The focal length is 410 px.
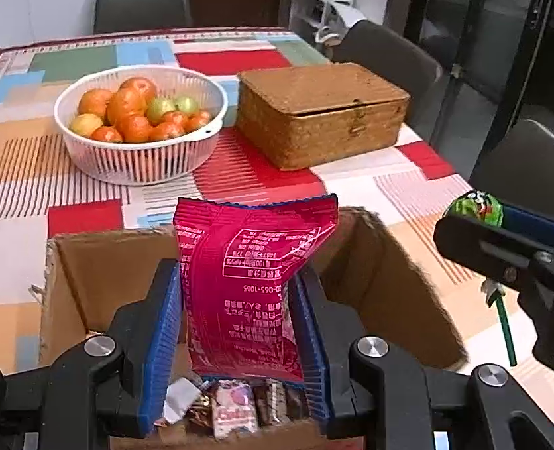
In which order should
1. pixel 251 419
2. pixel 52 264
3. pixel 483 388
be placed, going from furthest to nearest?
pixel 251 419 > pixel 52 264 > pixel 483 388

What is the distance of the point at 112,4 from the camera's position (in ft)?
4.36

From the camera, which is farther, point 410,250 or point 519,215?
point 410,250

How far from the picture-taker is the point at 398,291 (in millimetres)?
282

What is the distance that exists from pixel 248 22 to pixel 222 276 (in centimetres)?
255.9

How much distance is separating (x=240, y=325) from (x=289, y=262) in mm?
25

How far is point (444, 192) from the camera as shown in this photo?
0.60 m

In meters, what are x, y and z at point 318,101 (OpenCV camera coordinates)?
(0.061, -0.172, 0.556)

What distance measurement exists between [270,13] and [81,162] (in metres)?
2.17

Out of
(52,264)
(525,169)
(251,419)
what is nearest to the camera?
(52,264)

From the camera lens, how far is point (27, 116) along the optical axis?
0.61 m

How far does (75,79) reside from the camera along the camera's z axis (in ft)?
2.42

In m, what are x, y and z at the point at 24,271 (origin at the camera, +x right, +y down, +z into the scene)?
(-0.273, 0.060, 0.384)

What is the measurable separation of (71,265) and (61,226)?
219 millimetres

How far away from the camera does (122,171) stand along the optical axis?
1.617 ft

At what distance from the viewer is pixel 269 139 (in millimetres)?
581

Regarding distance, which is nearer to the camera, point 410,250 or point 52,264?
point 52,264

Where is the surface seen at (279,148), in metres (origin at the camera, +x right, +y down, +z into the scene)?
(0.004, -0.107, 0.567)

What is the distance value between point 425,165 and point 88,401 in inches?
25.84

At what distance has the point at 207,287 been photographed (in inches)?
4.75

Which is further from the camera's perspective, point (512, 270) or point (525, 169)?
point (525, 169)

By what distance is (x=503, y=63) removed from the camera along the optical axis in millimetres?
1353

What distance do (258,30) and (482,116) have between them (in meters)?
1.06
